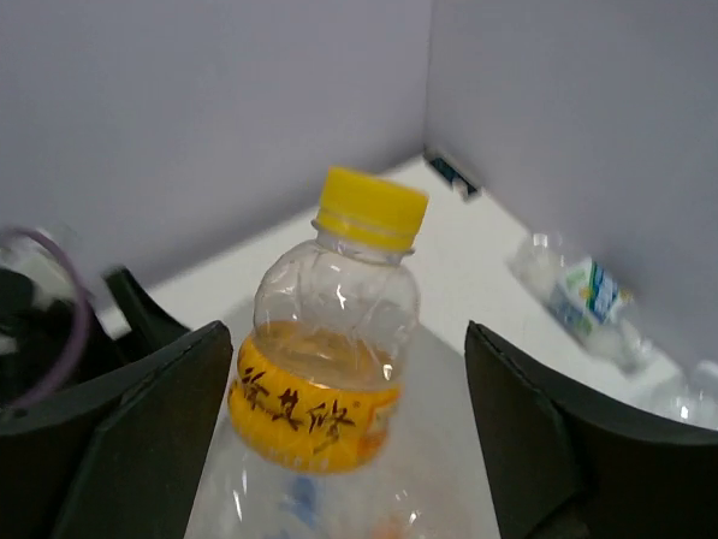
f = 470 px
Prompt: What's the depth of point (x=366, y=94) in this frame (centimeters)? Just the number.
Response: 66.8

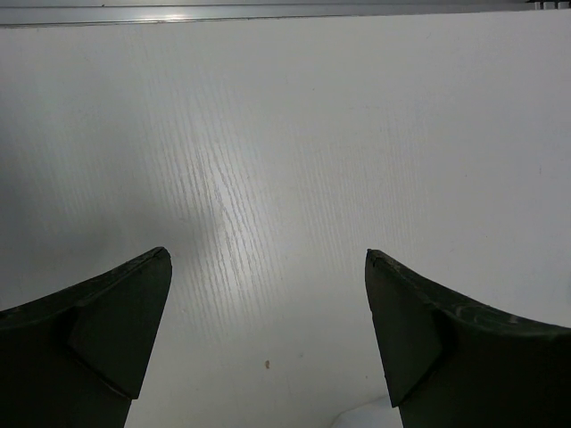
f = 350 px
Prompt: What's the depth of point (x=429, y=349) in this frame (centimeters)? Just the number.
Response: 8.3

